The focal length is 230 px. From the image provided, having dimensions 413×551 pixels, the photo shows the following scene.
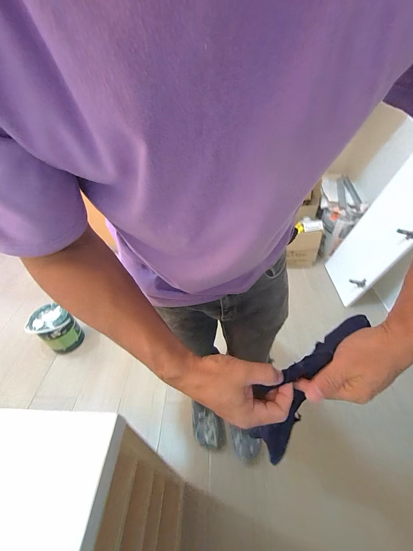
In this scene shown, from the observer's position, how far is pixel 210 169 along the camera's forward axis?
18.6 centimetres

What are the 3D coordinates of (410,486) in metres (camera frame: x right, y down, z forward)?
(0.682, 0.706, 0.777)

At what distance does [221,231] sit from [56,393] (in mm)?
1128

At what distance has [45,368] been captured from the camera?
1149 mm

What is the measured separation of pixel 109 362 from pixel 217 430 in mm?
586

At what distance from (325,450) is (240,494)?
335 millimetres

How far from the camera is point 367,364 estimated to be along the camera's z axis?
0.839 ft

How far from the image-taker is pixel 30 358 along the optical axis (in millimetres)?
1158

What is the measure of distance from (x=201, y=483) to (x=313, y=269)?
1282mm

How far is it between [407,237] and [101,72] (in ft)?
4.219

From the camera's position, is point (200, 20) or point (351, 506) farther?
point (351, 506)

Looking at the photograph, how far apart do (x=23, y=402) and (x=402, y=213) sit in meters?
1.901

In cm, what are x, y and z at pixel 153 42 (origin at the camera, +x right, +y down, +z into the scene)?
(-2.6, -11.6, 11.6)

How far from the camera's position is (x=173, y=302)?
0.447 meters

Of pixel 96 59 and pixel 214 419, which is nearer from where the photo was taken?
pixel 96 59

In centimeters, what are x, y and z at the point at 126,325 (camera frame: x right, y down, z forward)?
(-9.9, 6.3, 28.8)

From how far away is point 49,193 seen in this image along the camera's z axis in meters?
0.216

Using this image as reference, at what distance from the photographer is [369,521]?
0.724 metres

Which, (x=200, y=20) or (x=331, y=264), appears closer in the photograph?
(x=200, y=20)

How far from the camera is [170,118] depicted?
142 millimetres

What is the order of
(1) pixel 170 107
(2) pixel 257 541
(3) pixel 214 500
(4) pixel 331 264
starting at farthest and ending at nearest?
(4) pixel 331 264 → (3) pixel 214 500 → (2) pixel 257 541 → (1) pixel 170 107

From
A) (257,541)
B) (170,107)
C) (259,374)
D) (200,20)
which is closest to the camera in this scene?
(200,20)

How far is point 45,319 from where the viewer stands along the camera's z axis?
1059 millimetres
